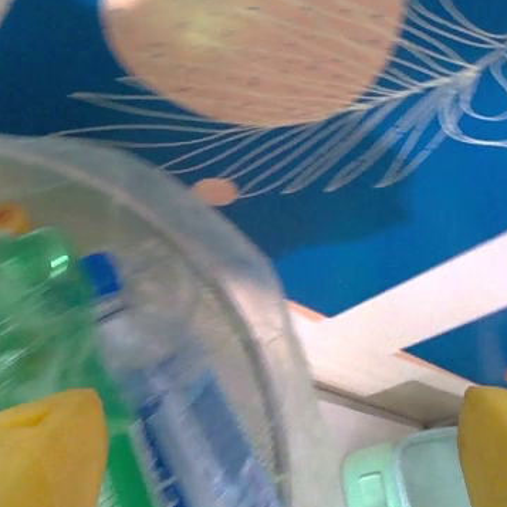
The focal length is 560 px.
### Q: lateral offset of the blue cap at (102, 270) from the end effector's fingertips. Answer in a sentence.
Relative to the jaws, the side-to-side position of the blue cap at (102, 270) is 7.1cm to the left.

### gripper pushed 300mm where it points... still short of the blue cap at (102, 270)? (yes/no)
no

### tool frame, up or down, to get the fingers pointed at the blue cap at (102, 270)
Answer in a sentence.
In the gripper's own frame, the vertical direction toward the blue cap at (102, 270) is down.

